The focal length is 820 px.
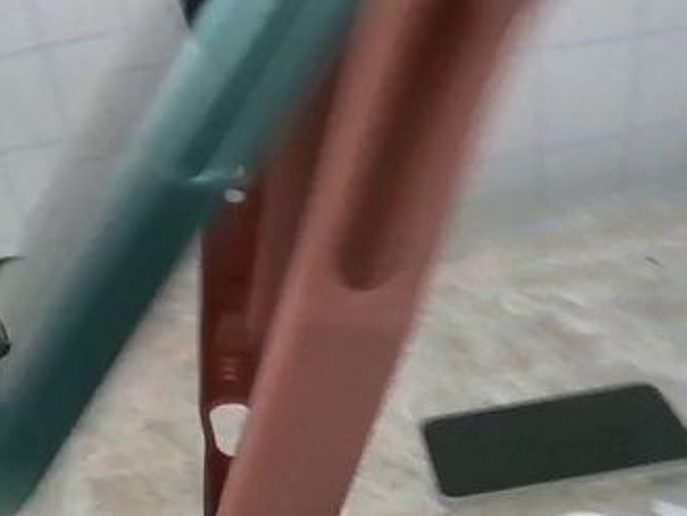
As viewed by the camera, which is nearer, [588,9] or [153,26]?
[153,26]

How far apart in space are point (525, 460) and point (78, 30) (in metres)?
0.50

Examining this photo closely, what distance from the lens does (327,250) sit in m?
0.06

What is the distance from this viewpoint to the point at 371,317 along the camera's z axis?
0.07m

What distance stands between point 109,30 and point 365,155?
68.7cm

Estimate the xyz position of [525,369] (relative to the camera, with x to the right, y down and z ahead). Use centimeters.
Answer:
(12.0, 7.5, 56.3)

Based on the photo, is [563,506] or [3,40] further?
[3,40]

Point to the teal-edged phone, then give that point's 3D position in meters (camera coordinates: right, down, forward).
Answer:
(167, 165), at (-0.012, -0.006, 0.054)

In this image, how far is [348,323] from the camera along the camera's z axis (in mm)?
67

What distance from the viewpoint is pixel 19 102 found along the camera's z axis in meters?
0.71

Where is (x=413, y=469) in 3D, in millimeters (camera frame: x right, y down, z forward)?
(40, 126, 492)

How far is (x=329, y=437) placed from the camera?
71mm

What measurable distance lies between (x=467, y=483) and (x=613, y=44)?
0.47 meters

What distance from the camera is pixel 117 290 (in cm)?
5.8

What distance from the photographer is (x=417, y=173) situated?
0.204 feet

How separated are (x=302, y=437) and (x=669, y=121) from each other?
818 mm

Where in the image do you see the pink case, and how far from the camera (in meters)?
(396, 184), 0.062 meters

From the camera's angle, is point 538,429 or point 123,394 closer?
point 538,429

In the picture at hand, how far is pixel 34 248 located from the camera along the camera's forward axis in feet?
2.56
